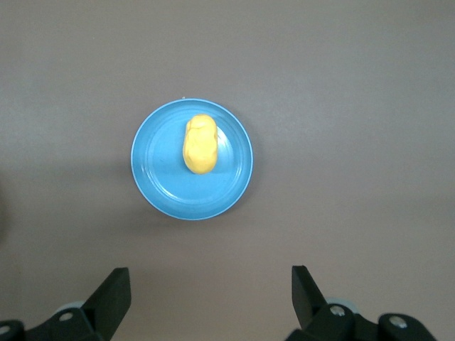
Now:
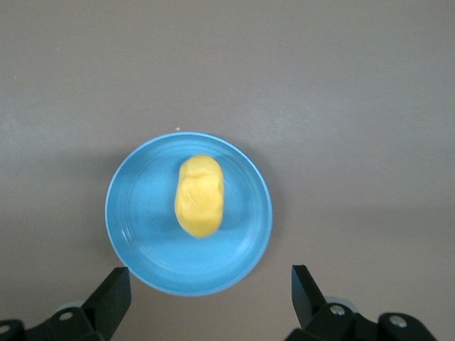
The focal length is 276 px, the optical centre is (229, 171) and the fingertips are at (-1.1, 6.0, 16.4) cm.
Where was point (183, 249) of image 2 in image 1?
[186, 183]
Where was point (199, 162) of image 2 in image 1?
[200, 118]
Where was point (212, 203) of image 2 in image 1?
[210, 147]
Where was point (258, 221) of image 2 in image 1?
[243, 166]
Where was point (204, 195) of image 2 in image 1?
[204, 141]
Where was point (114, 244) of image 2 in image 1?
[135, 176]
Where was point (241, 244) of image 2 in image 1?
[230, 183]
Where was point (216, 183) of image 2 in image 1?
[212, 133]
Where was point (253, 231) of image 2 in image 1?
[238, 173]
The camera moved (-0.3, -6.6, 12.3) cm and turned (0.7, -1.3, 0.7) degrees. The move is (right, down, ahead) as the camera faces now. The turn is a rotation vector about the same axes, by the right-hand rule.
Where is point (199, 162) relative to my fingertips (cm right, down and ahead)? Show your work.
Same point in image 1: (200, 118)
Lens distortion: small
Corrected for the turn = (200, 118) rotated by (-0.7, 1.3, -0.7) degrees = (206, 122)
Shift in y = 122 - 162 = -40 px
Pixels from centre = 122 - 171 = -49 px
Depth = (focal length × move down - pixels from centre × move ahead) / shift = (276 × (-6.6) - (-49) × 12.3) / (-40) = (-1821.6 - (-602.7)) / (-40) = -1218.9 / (-40) = 30.5 cm
Right of the camera = (x - centre x) × depth / focal length = (199 - 229) × 30.5 / 276 = -3.3 cm
Down from the camera = (y - centre y) × depth / focal length = (162 - 171) × 30.5 / 276 = -1.0 cm
Offset = (right, down, depth) - fingertips = (-3.3, -1.0, 30.5) - (-1.1, 6.0, 16.4) = (-2.2, -7.0, 14.1) cm
Between the fingers? no
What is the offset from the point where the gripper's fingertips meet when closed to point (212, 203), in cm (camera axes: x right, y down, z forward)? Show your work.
Same point in image 1: (210, 147)
Lens distortion: small
Corrected for the turn = (210, 147) rotated by (-0.7, 1.3, -0.7) degrees = (216, 151)
Shift in y = 151 - 203 = -52 px
Pixels from centre = 151 - 171 = -20 px
Depth = (focal length × move down - pixels from centre × move ahead) / shift = (276 × (-6.6) - (-20) × 12.3) / (-52) = (-1821.6 - (-246)) / (-52) = -1575.6 / (-52) = 30.3 cm
Right of the camera = (x - centre x) × depth / focal length = (212 - 229) × 30.3 / 276 = -1.9 cm
Down from the camera = (y - centre y) × depth / focal length = (203 - 171) × 30.3 / 276 = 3.5 cm
Offset = (right, down, depth) - fingertips = (-1.9, 3.5, 30.3) - (-1.1, 6.0, 16.4) = (-0.8, -2.5, 13.9) cm
Between the fingers? no
